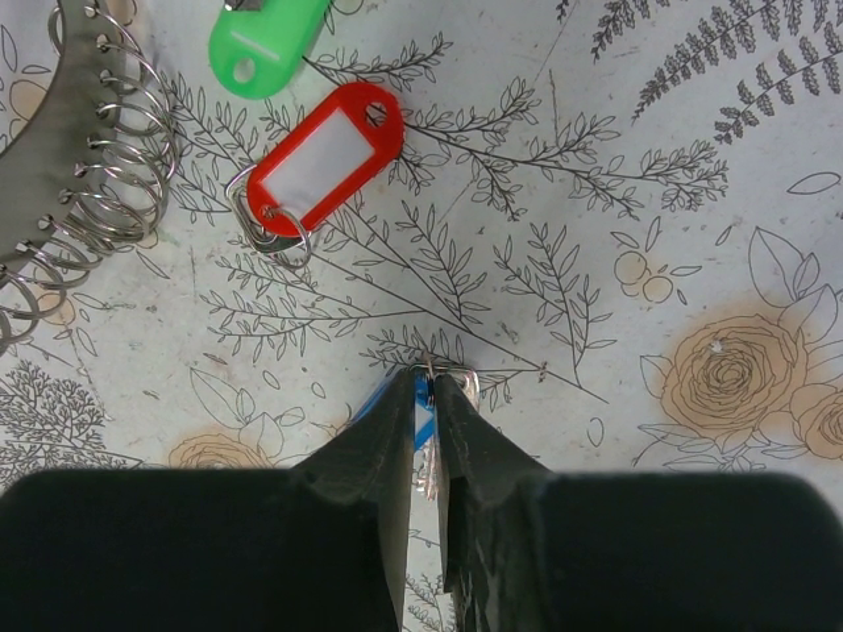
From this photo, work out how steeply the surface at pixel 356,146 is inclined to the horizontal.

3°

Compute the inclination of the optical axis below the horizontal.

68°

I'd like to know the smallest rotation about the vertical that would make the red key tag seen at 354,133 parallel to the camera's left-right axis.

40°

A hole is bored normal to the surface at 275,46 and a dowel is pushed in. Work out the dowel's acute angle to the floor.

85°

